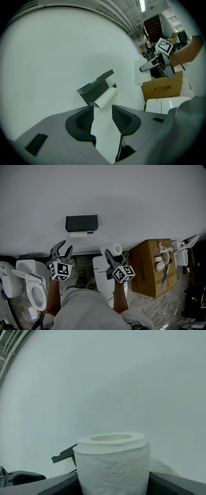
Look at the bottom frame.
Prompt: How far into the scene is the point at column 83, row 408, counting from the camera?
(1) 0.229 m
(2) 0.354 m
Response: 2

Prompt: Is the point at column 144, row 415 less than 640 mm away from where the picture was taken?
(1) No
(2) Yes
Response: 2

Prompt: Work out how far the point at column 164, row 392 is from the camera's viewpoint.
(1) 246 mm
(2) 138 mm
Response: 1

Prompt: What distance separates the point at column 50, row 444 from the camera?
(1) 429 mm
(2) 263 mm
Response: 1

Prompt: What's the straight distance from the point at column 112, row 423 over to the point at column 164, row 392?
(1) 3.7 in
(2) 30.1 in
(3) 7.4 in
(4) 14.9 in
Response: 3

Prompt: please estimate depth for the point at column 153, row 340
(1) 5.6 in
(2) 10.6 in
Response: 2

